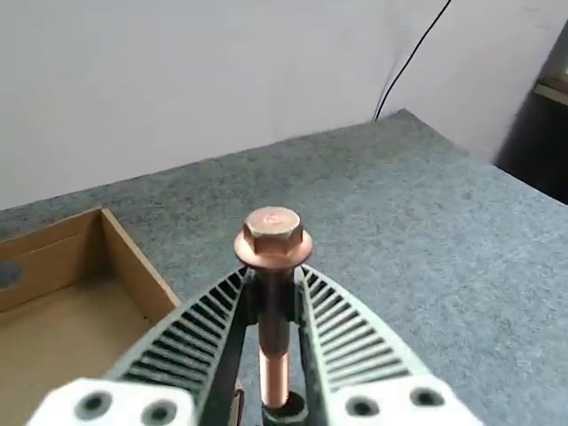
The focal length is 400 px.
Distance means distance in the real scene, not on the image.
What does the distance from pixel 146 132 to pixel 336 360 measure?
0.379 meters

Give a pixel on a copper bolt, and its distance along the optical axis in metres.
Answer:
(273, 238), 0.096 metres

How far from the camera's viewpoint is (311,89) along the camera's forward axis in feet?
1.660

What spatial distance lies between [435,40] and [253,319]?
0.590 m

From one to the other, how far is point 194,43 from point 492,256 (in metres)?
0.359

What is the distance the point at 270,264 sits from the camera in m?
0.100

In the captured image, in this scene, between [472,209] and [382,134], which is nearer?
[472,209]

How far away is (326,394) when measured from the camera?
0.076 meters

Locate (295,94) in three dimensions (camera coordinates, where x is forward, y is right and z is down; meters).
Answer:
(0.496, 0.022, -0.140)

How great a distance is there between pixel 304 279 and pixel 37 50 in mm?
331

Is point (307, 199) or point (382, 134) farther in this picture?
point (382, 134)

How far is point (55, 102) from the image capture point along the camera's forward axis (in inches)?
14.01

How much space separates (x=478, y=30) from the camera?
0.625m

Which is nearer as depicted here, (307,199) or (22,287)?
(22,287)

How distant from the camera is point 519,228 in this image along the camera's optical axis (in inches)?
17.34

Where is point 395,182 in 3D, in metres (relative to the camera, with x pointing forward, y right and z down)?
(0.478, 0.141, -0.031)

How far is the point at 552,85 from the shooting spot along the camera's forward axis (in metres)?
0.838

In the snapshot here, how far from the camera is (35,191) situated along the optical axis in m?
0.384
